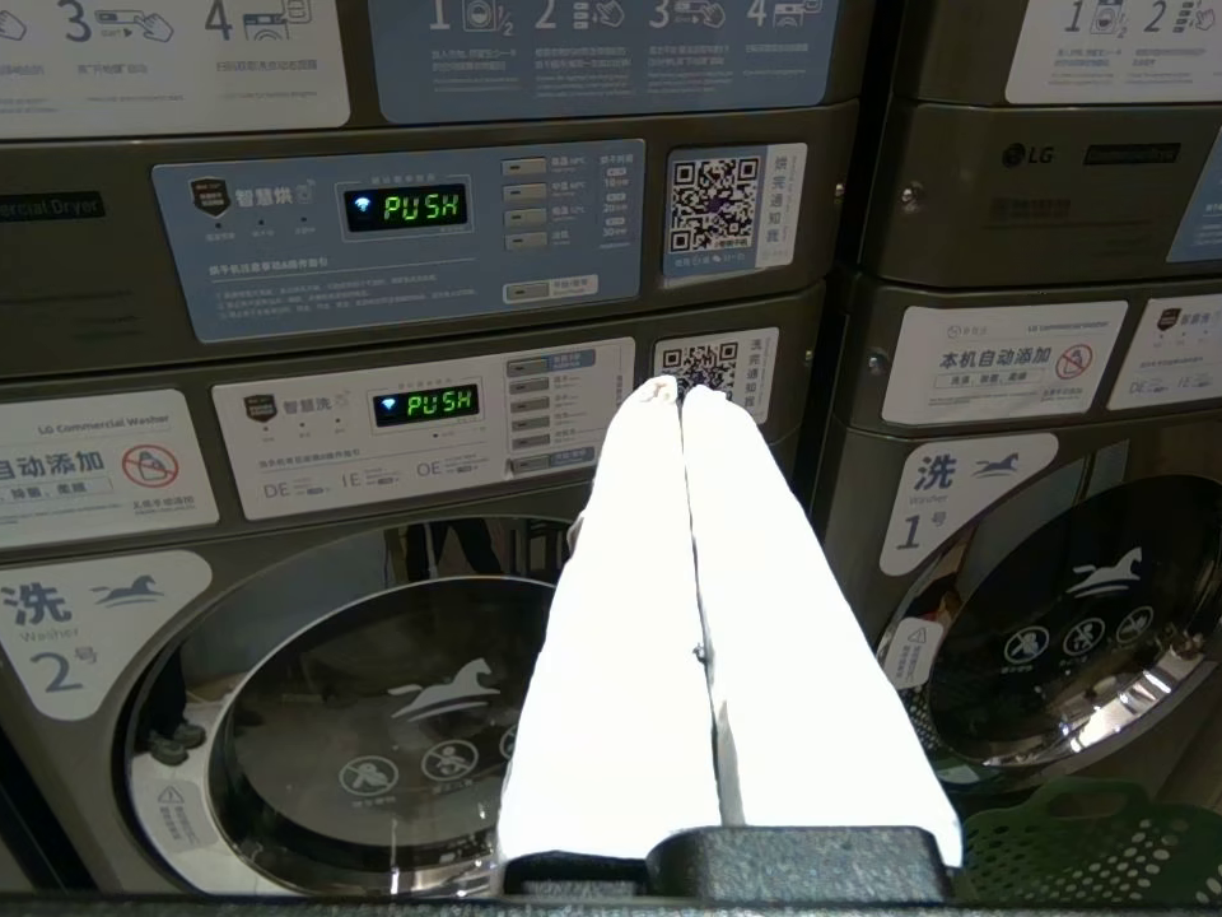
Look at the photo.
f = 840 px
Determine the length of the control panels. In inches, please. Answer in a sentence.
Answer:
That's around 11.0 inches.
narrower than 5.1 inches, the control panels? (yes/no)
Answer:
yes
